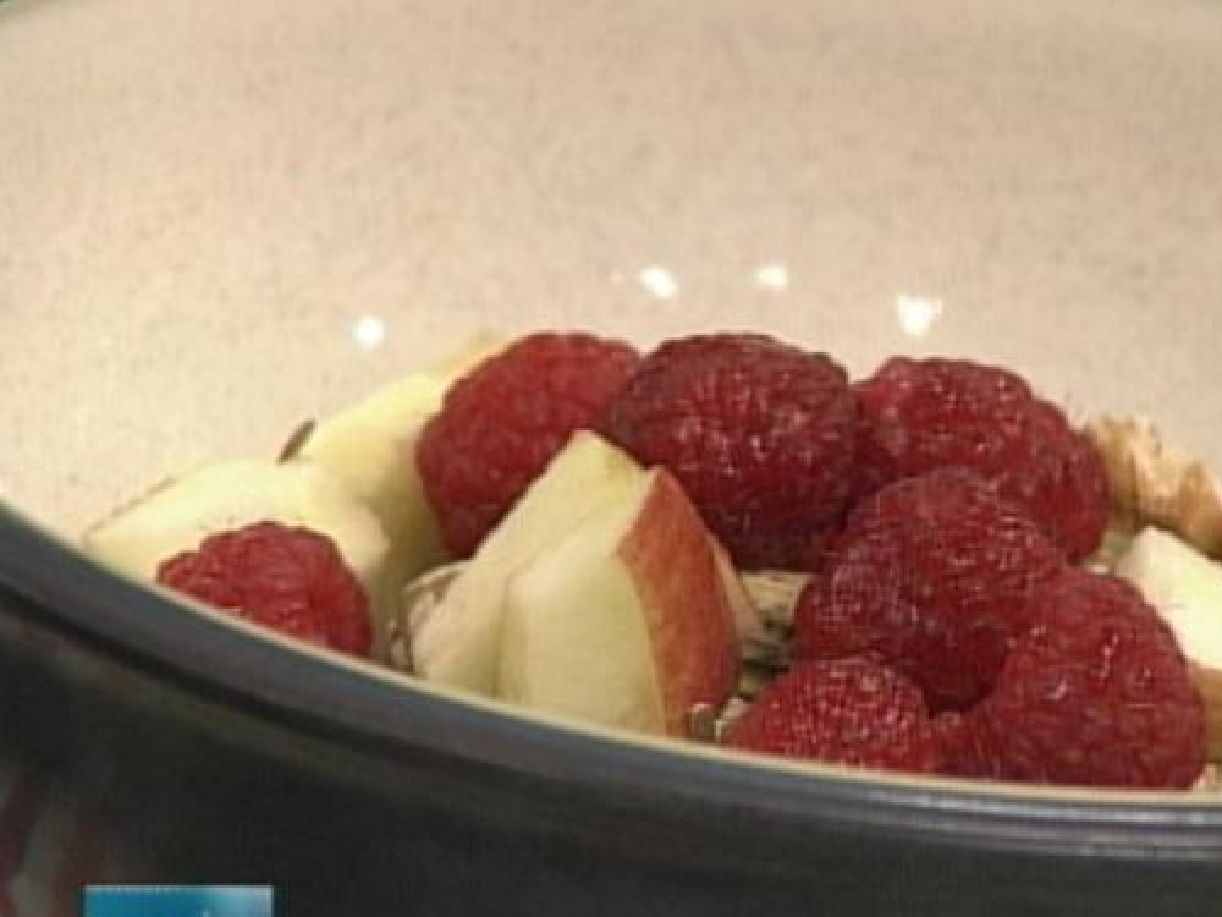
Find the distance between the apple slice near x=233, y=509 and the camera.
About 0.405 m.

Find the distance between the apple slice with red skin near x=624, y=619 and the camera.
About 0.370 m.

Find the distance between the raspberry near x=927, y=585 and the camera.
About 0.373 m.

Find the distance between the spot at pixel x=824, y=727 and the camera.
About 0.348 m.

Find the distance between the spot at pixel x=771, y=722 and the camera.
About 0.350 m.

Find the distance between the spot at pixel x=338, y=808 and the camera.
About 0.312 m.

